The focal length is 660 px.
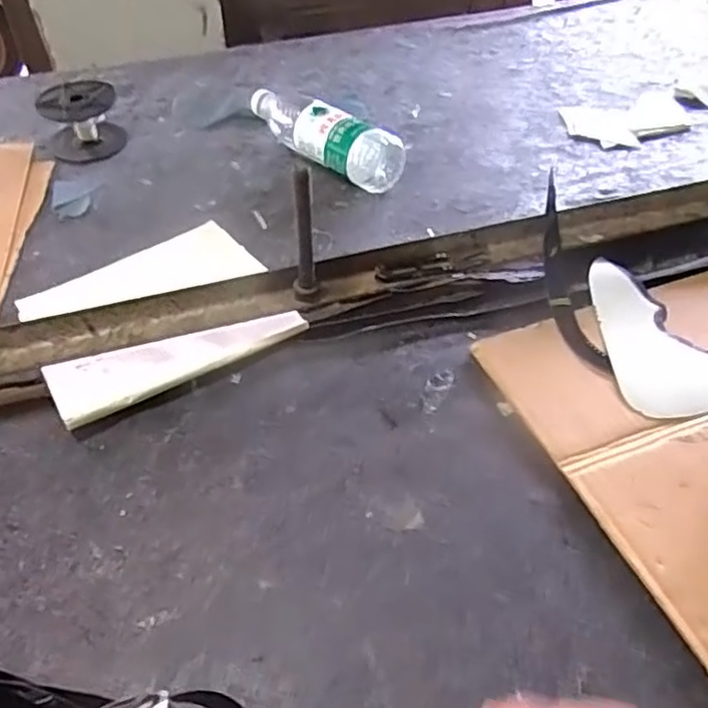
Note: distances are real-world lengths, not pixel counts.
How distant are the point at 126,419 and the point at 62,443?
0.165 feet

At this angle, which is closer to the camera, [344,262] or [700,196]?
[344,262]

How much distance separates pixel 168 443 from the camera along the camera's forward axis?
0.512 meters

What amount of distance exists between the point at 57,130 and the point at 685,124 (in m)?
0.826

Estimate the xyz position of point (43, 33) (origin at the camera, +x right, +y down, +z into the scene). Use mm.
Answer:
(-765, -789, 1623)

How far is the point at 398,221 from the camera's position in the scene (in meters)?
0.721

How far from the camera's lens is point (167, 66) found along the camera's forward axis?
39.58 inches

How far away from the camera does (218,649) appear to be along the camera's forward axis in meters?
0.399

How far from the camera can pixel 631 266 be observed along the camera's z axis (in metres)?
0.655

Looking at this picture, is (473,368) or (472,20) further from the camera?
(472,20)

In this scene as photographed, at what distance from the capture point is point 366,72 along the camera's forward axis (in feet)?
3.172

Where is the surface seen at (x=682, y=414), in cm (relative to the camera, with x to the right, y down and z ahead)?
(24.9, 4.6, 50.0)

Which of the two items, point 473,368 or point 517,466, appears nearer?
point 517,466

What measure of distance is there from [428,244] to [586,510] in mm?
267

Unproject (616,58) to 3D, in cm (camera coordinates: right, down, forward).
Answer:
(41.0, -46.2, 103.0)

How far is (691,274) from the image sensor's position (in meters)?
0.626

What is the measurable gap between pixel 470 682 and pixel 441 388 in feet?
0.727

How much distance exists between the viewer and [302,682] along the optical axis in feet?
1.265

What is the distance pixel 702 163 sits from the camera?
31.61 inches

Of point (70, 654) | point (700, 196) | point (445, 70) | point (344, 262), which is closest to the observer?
point (70, 654)

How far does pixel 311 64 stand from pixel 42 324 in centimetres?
65.0

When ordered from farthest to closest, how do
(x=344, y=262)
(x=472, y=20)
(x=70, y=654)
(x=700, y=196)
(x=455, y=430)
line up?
(x=472, y=20)
(x=700, y=196)
(x=344, y=262)
(x=455, y=430)
(x=70, y=654)

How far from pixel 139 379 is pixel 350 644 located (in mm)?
270
